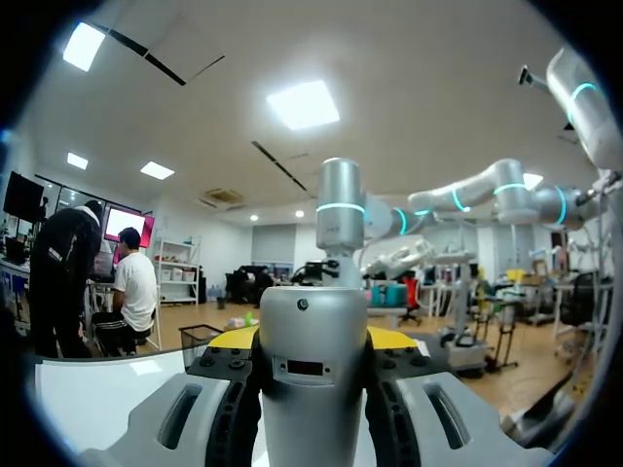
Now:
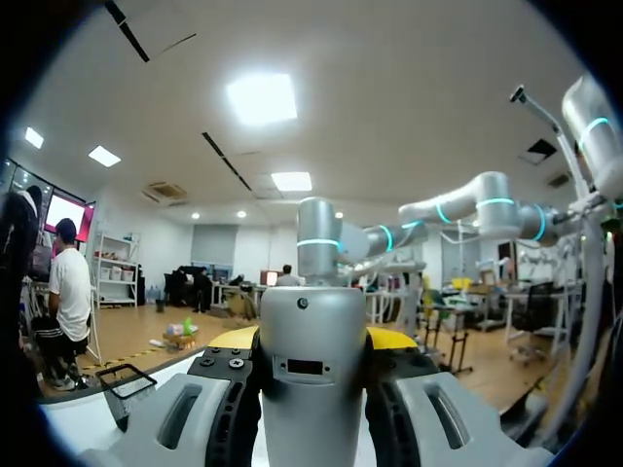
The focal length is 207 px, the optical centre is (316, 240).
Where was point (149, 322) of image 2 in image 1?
[210, 317]
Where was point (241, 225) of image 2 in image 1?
[300, 224]
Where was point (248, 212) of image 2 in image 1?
[305, 211]
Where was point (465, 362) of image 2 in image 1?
[511, 356]
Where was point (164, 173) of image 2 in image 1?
[220, 181]
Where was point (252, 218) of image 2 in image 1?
[310, 217]
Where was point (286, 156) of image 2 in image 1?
[336, 155]
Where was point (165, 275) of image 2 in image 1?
[227, 275]
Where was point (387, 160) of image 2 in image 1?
[433, 150]
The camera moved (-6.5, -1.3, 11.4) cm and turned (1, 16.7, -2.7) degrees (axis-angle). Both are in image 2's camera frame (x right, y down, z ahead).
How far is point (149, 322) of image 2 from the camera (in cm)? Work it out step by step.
Match in image 1: (210, 317)
Lens distortion: too large to triangulate
Estimated depth ≈ 247.3 cm
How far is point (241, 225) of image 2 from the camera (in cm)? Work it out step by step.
Match in image 1: (300, 224)
Lens distortion: small
With the camera's turn undone = (300, 224) rotated by (-1, -16.7, 2.7) degrees = (237, 224)
Parallax in x = 237 − 241 = -4 px, too small to triangulate
Estimated depth ≈ 532.6 cm
